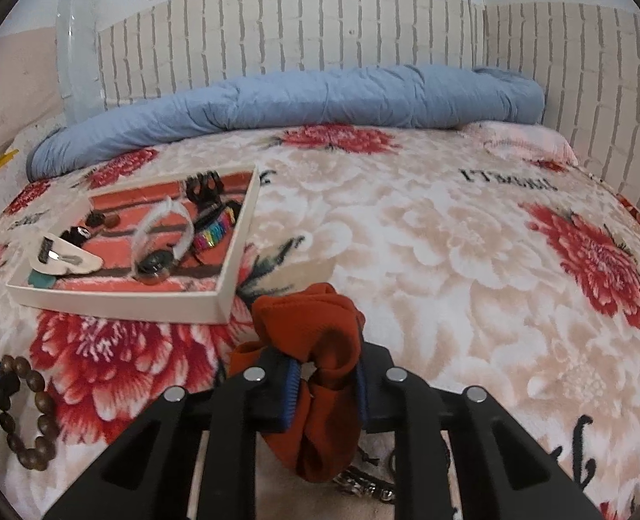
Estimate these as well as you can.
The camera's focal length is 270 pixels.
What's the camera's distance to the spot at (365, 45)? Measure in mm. 814mm.
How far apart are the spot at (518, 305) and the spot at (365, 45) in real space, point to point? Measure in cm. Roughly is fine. 112cm.
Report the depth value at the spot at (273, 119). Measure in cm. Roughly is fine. 62cm.
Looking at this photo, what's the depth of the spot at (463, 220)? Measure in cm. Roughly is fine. 28cm.
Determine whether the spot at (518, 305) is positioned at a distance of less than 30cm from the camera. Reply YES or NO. YES.
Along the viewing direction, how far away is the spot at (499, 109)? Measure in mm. 547mm.
